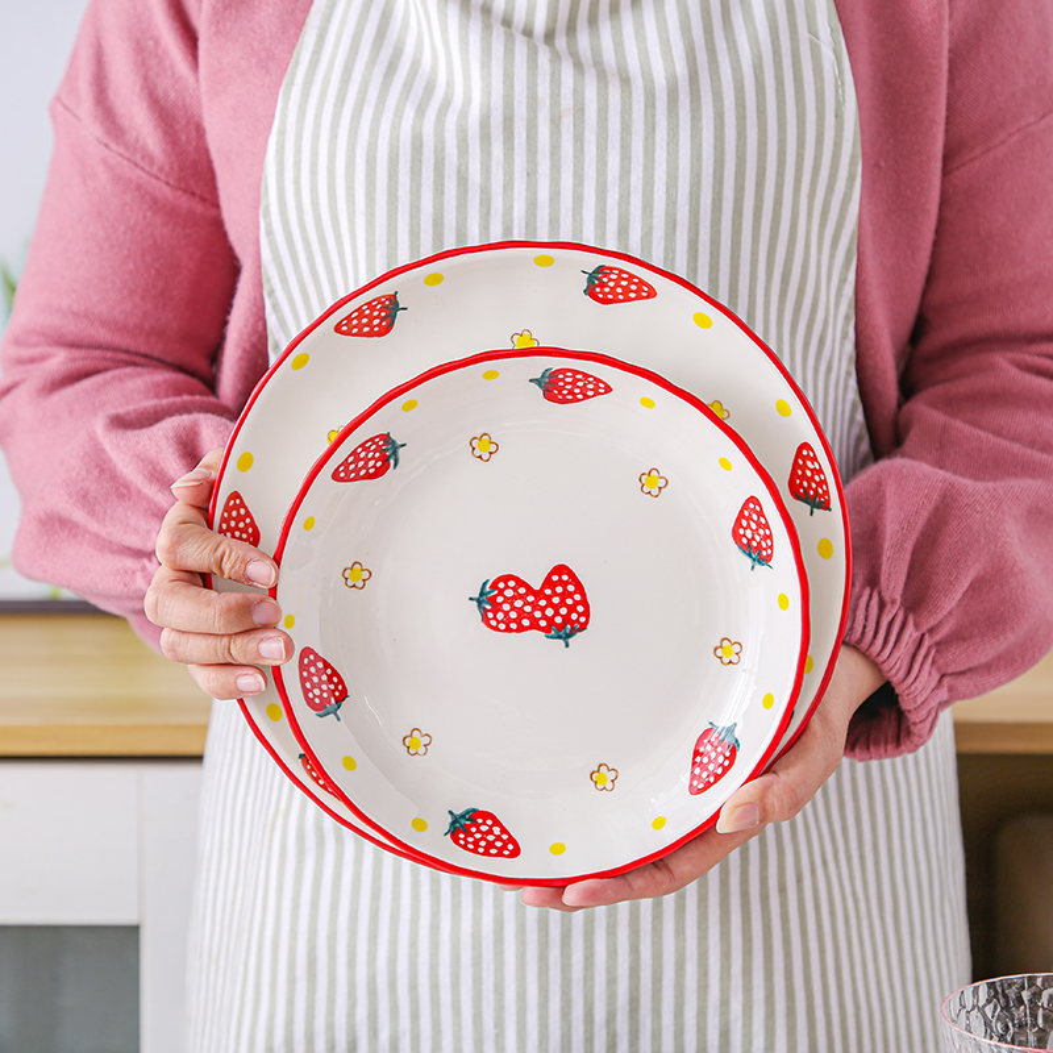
[request] Relative to the camera, is the spot at (253, 686) farther off than the spot at (777, 194)? (Y/N)
[reply] N
[request] Quick one: depth of the large ceramic plate at (529, 316)? (in centimeters)
[reply] 58.2cm
[request] How much distance separates the camera from the spot at (220, 890)? (in centimeters)
[reply] 70.9cm
[request] distance camera the spot at (436, 641)
(in centimeters)
[reply] 59.7cm
